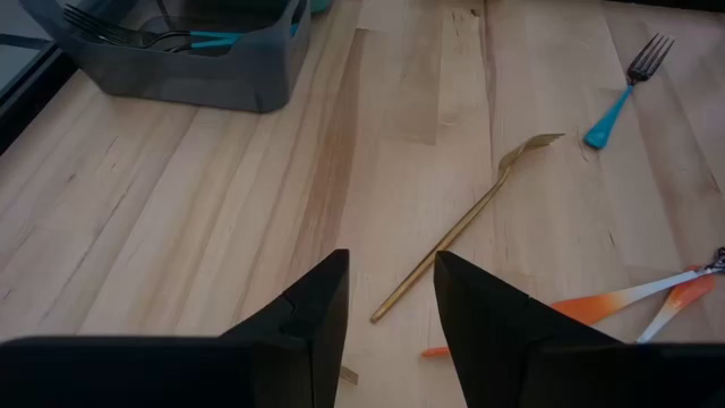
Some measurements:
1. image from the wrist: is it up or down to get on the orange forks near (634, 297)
down
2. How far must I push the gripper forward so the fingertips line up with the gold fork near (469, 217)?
15.5 centimeters
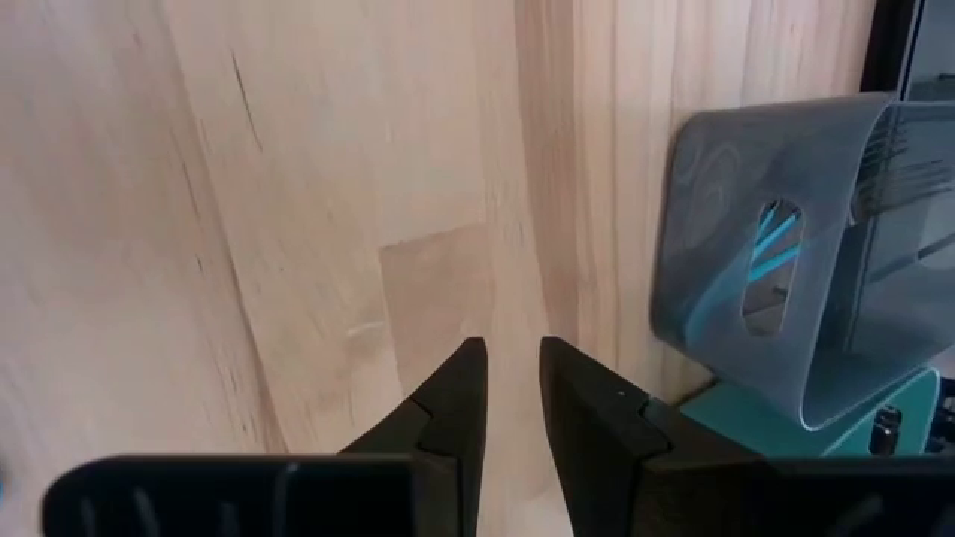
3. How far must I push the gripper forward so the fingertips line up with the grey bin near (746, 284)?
9.5 centimeters
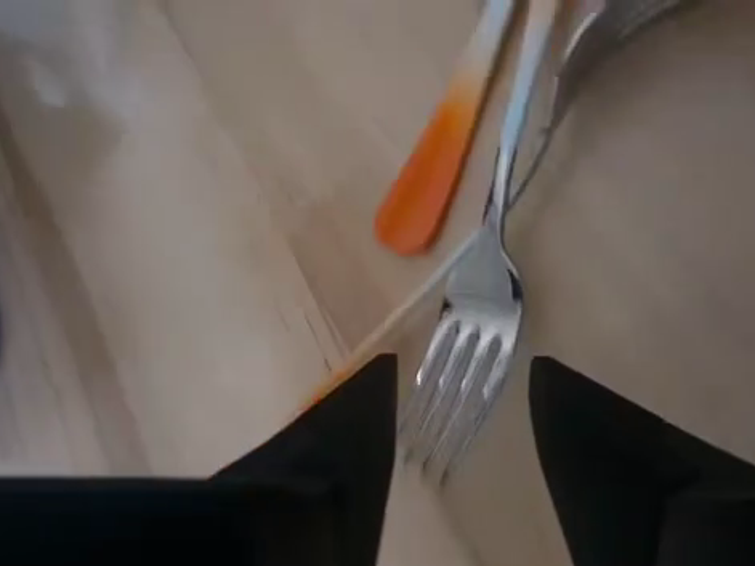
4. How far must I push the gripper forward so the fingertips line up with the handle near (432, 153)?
5.8 centimeters
